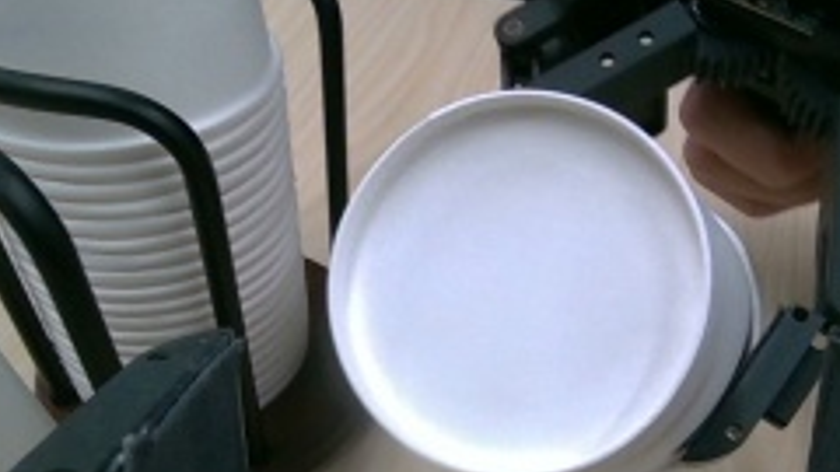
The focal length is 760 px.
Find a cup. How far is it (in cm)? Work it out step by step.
Position in the image: (544, 298)
Edges: (431, 459), (642, 133)
Size in pixels = √((642 − 431)² + (459 − 133)²) = 388 px
Actual size ≈ 5.2 cm
Distance from the camera = focal length × actual size / size in pixels = 760 × 5.2 / 388 = 10.2 cm
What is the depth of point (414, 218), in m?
0.112
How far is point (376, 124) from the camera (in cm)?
36.7
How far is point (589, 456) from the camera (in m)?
0.099
